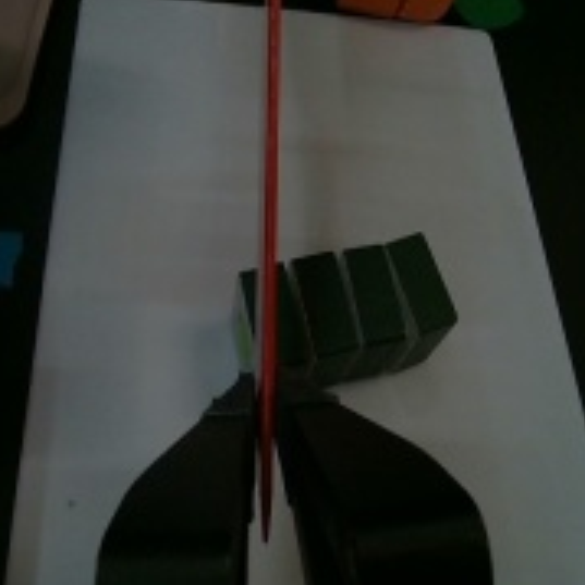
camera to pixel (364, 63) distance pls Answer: 30.6cm
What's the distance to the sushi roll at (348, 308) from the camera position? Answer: 20.1cm
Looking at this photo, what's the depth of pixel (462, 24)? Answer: 33.5cm
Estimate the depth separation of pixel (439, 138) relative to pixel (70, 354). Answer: 8.0cm
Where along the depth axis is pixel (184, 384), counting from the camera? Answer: 21.4cm
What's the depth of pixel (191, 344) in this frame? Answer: 22.1cm
